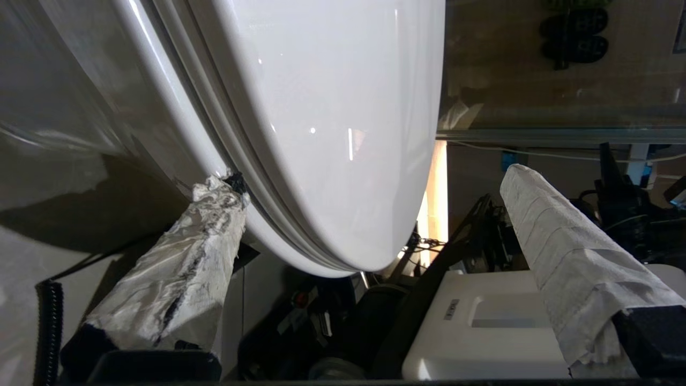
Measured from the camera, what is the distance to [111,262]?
0.550 meters

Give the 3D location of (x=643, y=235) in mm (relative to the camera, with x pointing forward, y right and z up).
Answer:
(549, 471, -60)

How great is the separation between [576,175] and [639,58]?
595 millimetres

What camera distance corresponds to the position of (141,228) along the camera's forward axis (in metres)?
0.552

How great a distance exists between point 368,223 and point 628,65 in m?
1.624

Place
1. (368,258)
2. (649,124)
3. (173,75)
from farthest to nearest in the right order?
1. (649,124)
2. (368,258)
3. (173,75)

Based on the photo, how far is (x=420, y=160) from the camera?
391mm

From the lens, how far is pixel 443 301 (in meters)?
0.450

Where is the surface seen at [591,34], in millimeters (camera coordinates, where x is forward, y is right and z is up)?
(1391, 985, 651)

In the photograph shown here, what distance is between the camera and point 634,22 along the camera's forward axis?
132.5 centimetres

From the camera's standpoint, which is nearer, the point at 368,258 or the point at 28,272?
the point at 368,258

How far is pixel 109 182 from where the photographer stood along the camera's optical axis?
0.503 m

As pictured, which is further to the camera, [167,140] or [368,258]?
[368,258]

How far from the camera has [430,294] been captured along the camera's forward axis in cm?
47.1

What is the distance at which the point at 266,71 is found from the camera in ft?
0.563

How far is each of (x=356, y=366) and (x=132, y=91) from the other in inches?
15.58

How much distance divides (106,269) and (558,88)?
67.51 inches
